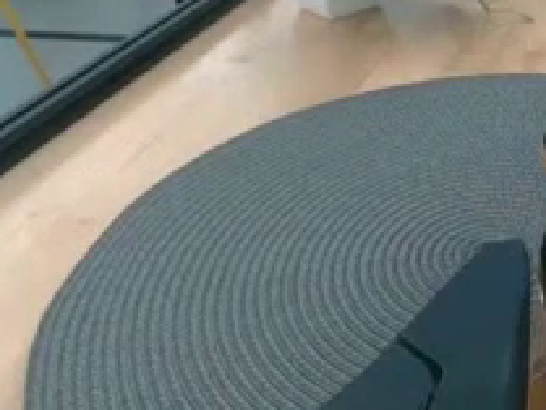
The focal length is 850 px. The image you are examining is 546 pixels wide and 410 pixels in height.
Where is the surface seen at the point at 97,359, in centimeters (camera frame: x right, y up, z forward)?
(-6.2, -5.6, 34.7)

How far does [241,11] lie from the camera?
67.4 cm

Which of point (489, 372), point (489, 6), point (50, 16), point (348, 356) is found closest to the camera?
point (489, 372)

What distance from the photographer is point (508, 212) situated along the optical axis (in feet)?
1.241

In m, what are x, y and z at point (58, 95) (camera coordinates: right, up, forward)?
(-0.121, 0.066, 0.533)

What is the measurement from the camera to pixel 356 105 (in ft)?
1.632

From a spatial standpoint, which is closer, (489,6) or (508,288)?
(508,288)

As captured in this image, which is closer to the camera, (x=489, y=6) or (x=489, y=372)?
(x=489, y=372)

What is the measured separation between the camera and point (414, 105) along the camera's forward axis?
19.12 inches

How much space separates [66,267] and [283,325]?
0.111m

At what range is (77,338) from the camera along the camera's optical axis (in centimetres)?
36.0

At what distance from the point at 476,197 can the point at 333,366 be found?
122 mm

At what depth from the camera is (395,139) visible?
17.90 inches

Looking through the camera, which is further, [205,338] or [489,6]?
[489,6]

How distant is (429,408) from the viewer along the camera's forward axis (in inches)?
2.52

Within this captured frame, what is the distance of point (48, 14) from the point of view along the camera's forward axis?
2.884m

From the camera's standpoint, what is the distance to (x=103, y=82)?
560mm

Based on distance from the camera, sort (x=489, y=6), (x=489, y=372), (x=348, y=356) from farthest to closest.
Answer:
(x=489, y=6)
(x=348, y=356)
(x=489, y=372)

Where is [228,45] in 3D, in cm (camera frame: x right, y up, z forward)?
(-2.9, 11.3, 61.5)

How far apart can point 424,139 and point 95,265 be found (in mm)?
173

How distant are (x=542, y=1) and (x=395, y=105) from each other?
0.650ft

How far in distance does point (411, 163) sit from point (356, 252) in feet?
0.252
